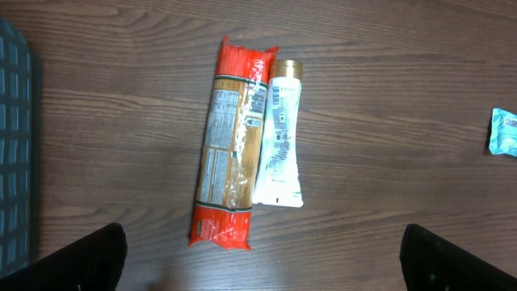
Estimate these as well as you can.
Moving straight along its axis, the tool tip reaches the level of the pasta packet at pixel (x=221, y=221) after 207 millimetres.
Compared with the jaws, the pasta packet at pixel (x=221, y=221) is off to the left.
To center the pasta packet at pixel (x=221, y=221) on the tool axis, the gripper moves 51 millimetres left and 179 millimetres down.
